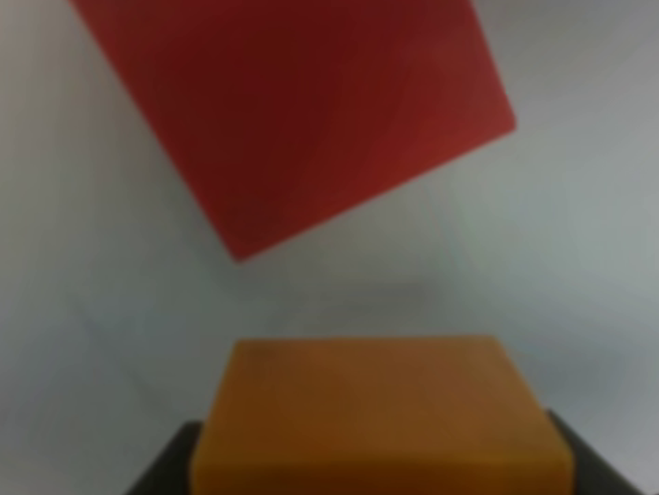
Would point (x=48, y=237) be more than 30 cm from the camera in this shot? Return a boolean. false
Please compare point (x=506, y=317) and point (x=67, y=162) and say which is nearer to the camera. point (x=67, y=162)
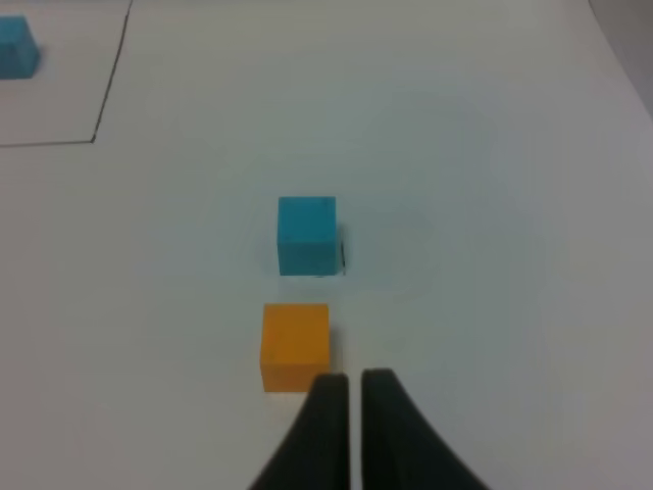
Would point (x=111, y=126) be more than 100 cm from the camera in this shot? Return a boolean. false
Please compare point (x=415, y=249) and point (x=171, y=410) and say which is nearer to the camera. point (x=171, y=410)
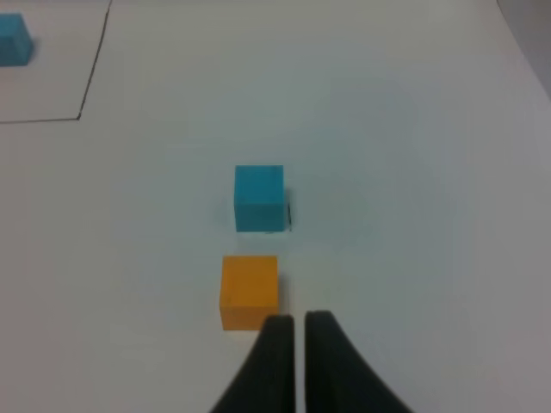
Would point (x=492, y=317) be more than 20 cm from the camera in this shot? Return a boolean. true
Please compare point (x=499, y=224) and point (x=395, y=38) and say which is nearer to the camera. point (x=499, y=224)
